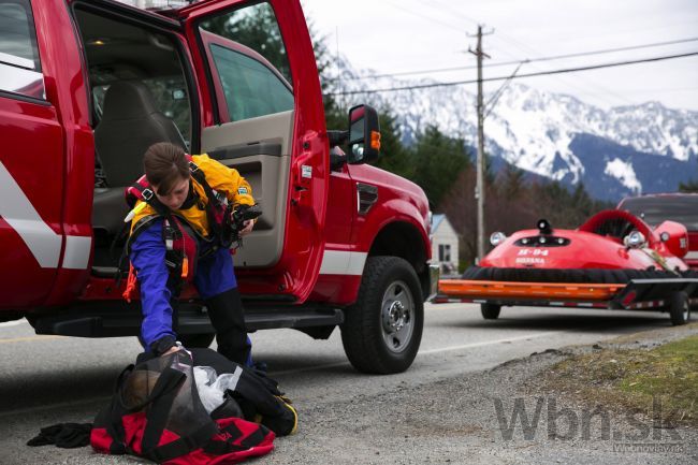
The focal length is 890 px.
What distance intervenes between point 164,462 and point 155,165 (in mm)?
1304

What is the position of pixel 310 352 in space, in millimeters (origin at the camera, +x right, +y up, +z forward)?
(-367, -1157, 8531)

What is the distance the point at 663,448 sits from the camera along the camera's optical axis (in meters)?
3.90

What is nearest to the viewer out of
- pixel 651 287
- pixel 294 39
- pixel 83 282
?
pixel 83 282

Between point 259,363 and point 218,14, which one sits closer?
point 259,363

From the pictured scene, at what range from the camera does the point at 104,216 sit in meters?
5.42

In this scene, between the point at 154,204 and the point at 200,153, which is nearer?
the point at 154,204

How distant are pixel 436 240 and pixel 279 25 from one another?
57662 mm

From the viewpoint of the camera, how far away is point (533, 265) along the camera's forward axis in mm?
11031

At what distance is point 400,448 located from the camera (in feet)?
13.0

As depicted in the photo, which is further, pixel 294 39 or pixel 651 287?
pixel 651 287

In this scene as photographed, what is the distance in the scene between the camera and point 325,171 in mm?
5891

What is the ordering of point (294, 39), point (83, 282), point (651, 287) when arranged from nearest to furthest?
point (83, 282)
point (294, 39)
point (651, 287)

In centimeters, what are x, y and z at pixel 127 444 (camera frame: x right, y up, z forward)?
(-95, -90, 379)

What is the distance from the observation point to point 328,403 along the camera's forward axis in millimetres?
5328

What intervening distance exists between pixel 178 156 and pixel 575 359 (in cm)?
328

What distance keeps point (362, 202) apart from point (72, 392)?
2422mm

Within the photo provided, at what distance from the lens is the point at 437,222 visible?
6181 cm

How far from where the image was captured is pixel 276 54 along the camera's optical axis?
610cm

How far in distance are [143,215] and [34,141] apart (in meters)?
0.65

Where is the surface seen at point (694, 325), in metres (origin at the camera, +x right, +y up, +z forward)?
(3.81, -1.03, 9.80)

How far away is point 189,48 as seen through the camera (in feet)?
20.3

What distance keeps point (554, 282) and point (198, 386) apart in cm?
756
